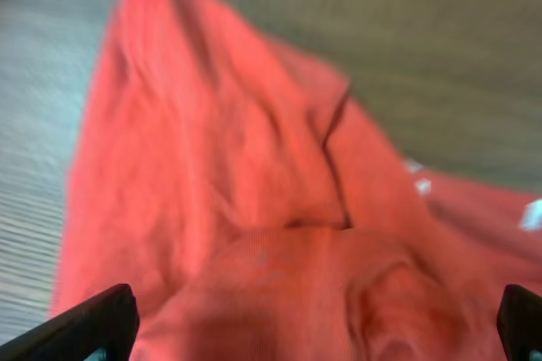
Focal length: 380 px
For this frame, decide whether the end effector is aligned with the red cloth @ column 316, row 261 to within 3 centimetres. Write 1 for yes and 0 for no.
0
If we only count the gripper's forward direction, how far is the red cloth from the fingertips? Report lengths in cm.
7 centimetres
